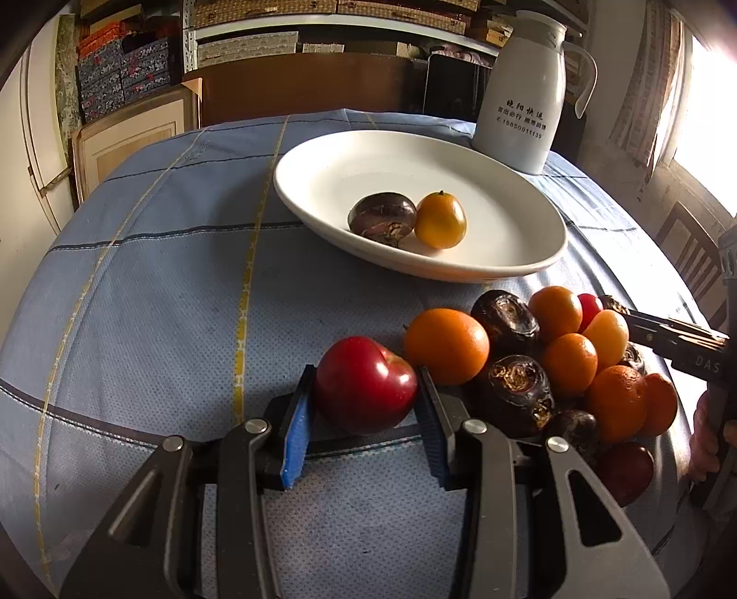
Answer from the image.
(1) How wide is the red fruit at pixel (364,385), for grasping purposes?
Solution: 0.039 m
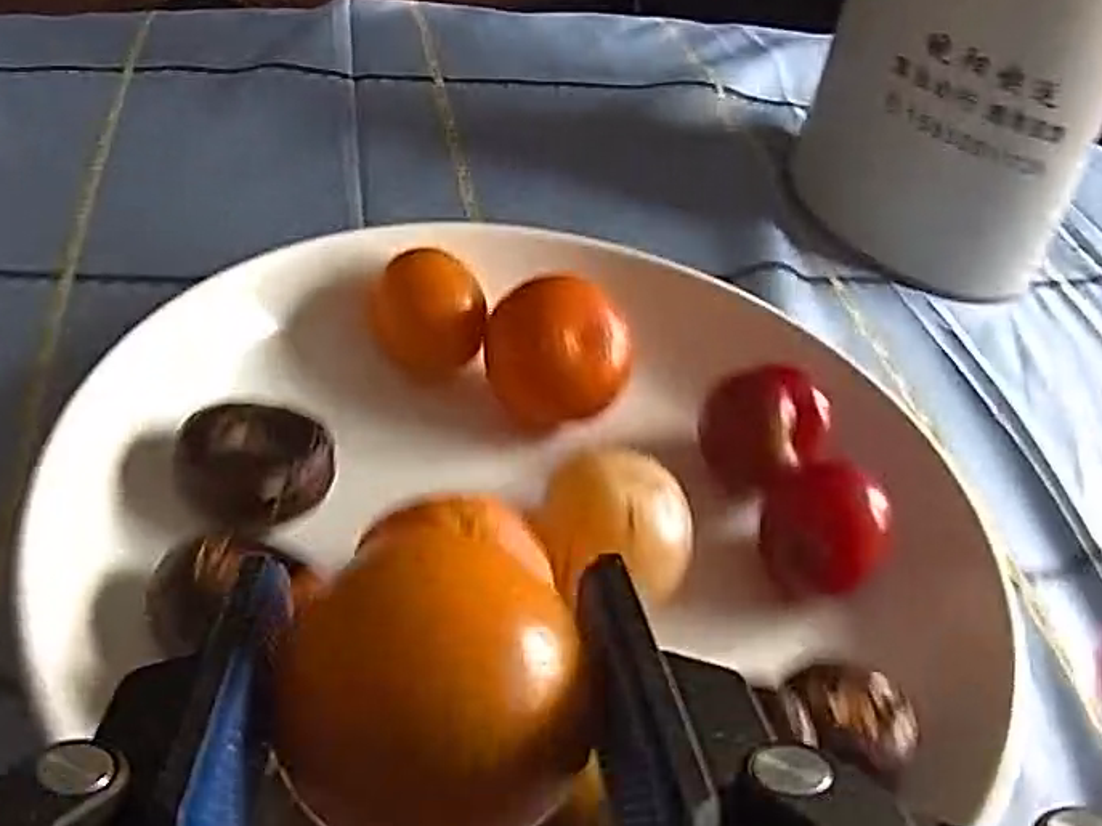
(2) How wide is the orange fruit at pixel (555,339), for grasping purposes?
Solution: 0.044 m
